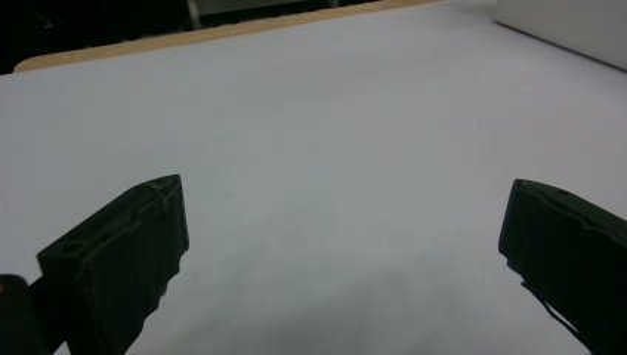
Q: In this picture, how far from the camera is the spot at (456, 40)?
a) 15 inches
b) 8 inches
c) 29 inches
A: a
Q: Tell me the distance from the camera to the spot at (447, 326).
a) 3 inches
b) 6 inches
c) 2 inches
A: b
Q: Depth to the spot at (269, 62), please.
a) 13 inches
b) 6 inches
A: a
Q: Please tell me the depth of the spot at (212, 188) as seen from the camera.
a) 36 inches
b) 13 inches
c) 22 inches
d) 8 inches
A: d
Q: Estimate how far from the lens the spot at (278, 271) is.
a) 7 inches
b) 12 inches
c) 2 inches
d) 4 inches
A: a
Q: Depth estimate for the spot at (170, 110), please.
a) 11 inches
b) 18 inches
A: a
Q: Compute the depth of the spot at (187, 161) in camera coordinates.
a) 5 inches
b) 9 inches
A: b
